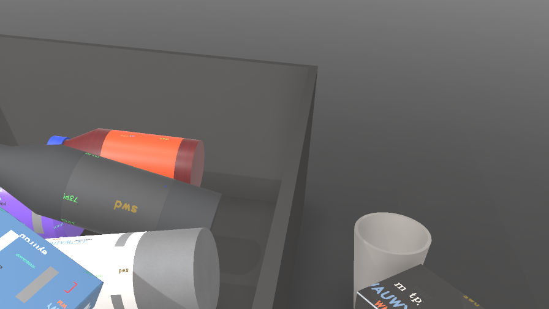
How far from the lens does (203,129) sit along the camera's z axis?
67.0 cm

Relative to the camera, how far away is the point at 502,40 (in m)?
1.513

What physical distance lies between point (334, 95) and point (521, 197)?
40.0cm

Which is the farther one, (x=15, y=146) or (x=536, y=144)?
(x=536, y=144)

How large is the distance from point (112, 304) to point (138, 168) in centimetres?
13.5

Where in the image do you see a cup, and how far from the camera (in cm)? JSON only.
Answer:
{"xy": [389, 239], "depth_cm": 53.8}

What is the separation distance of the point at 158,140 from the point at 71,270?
0.737ft

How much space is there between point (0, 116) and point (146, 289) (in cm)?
42.3

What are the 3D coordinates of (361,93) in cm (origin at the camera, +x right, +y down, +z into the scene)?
(15.7, -11.1, 107.6)

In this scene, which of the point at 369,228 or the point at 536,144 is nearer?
the point at 369,228

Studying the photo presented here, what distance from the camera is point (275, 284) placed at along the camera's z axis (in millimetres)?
295

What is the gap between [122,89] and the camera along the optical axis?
661 millimetres

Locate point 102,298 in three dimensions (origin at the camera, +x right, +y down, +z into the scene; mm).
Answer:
(-110, 92, 378)

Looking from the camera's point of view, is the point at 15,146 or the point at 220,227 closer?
the point at 15,146

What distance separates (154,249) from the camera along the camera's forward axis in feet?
1.245

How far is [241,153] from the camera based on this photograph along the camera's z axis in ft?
2.221

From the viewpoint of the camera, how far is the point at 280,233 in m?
0.336

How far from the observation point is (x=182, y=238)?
1.257 feet
